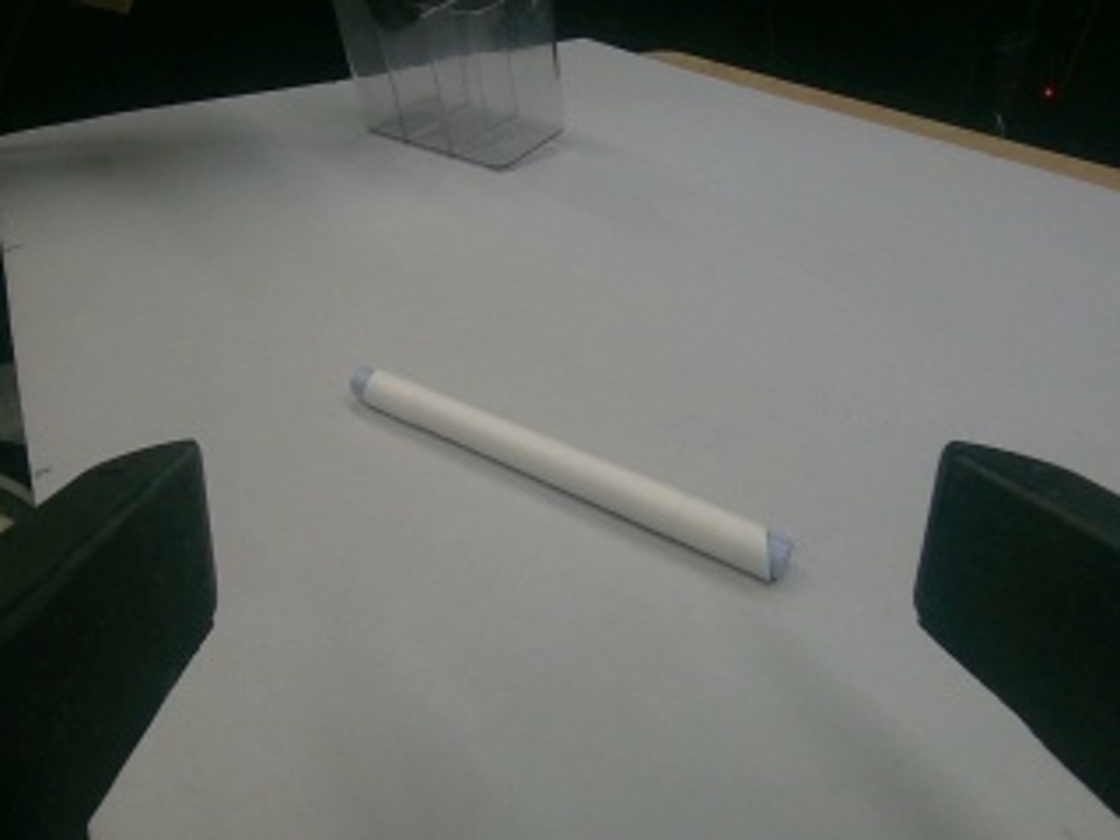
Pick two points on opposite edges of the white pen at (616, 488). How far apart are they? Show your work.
Actual size ≈ 14.5 cm
Edges: (354, 373), (786, 563)
Apparent size = sqrt((786 - 354)^2 + (563 - 373)^2) = 472 px
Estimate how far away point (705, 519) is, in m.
0.198
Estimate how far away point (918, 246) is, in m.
0.348
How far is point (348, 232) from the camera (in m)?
0.379
